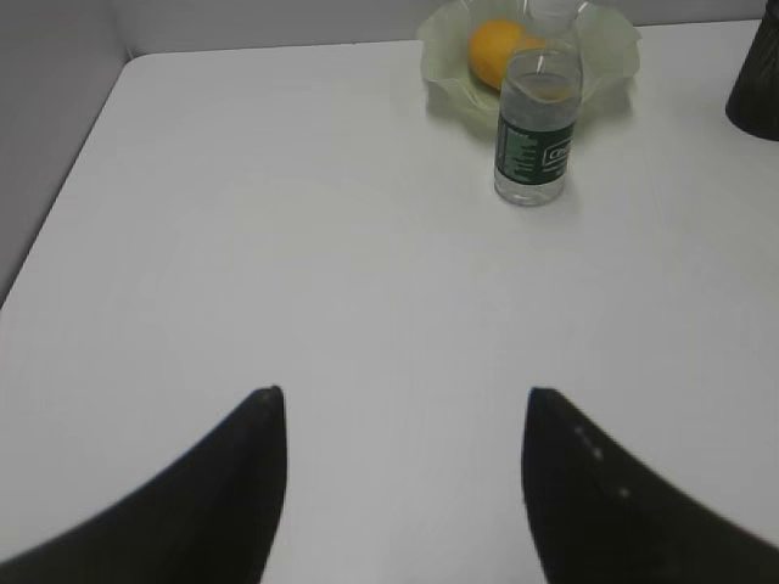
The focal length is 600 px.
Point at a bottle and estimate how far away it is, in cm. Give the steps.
Pixel: (542, 82)
Opposite edges: (500, 98), (579, 105)
Span in pixels = √((579 - 500)² + (105 - 98)²) = 79 px
Physical span ≈ 5.7 cm
Distance = focal length × physical span / span in pixels = 600 × 5.7 / 79 = 43.3 cm
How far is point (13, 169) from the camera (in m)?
0.485
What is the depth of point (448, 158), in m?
0.550
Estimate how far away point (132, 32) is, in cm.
68.5
